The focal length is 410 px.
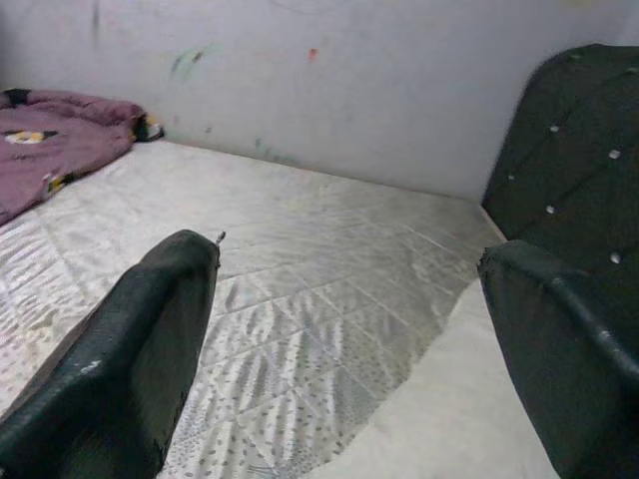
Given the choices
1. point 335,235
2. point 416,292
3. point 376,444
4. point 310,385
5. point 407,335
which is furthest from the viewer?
point 335,235

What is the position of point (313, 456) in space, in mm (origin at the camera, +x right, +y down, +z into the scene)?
(-9, 275, 500)

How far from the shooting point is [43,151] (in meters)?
1.098

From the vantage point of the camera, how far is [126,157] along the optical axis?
48.50 inches

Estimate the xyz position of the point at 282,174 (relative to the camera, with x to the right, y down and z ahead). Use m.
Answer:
(-0.125, -0.199, 1.334)

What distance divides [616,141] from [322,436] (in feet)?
2.682

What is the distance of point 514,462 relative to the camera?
37.6cm

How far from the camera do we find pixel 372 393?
1.979ft

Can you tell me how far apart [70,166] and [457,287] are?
3.361 ft

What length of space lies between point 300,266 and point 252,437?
0.409 metres

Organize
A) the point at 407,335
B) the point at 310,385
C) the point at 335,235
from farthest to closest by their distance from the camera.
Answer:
1. the point at 335,235
2. the point at 407,335
3. the point at 310,385

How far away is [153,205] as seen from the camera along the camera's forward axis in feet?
3.274

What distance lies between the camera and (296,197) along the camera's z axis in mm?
1193

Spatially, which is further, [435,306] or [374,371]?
[435,306]

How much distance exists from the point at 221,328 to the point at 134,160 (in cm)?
78.9

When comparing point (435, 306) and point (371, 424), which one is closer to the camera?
point (371, 424)

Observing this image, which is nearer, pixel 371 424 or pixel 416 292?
pixel 371 424

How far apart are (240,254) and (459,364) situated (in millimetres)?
514

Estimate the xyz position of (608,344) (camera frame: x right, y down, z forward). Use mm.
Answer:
(44, 17, 61)

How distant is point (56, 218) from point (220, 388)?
0.590 meters

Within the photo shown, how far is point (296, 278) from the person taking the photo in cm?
83.0

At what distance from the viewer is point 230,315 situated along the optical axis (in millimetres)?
700

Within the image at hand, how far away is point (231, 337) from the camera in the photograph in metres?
0.653
